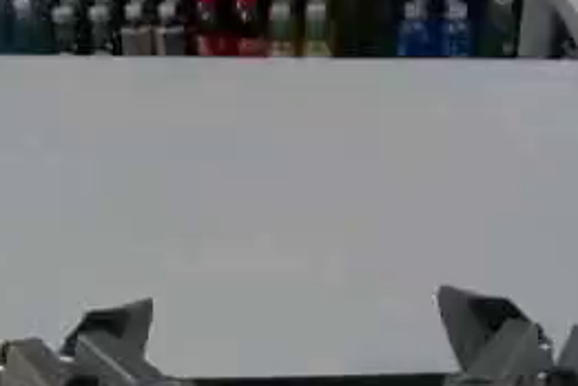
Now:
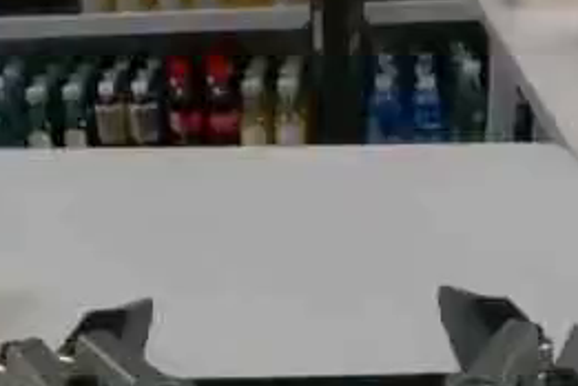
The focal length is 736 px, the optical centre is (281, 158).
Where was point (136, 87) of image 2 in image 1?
[163, 10]
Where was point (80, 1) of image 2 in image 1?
out of view
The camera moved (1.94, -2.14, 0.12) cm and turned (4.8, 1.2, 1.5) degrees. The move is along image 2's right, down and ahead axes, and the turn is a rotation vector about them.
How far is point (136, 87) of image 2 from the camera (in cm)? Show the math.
Match in image 1: (163, 10)
Lens distortion: small
Without the rotation = (163, 10) rotated by (-4.8, -1.2, -1.5) degrees = (146, 76)
Disparity in y = 76 - 87 = -11 px
Pixels from centre = 76 - 158 = -82 px
Depth = (focal length * move down - pixels from centre * move ahead) / disparity = (736 * (-2.14) - (-82) * 0.12) / (-11) = (-1575.04 - (-9.84)) / (-11) = -1565.2 / (-11) = 142.3 cm
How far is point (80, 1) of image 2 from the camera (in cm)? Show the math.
Match in image 1: out of view, so can't triangulate
Depth: about 138.9 cm
